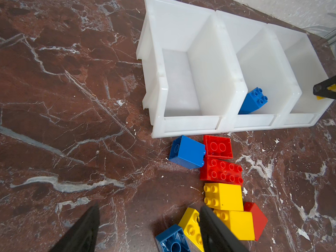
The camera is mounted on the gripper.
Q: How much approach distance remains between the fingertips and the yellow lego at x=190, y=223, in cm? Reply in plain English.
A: The axial distance from the jaws to the yellow lego at x=190, y=223 is 5.9 cm.
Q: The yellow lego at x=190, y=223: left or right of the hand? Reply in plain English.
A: To center on the yellow lego at x=190, y=223, the arm must translate right.
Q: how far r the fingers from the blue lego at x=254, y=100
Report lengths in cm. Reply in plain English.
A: The distance separating the blue lego at x=254, y=100 from the fingertips is 27.3 cm.
